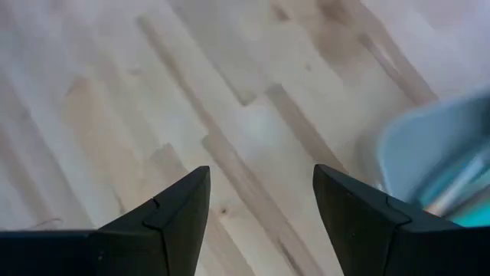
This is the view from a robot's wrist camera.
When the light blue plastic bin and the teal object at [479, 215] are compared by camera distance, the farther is the light blue plastic bin.
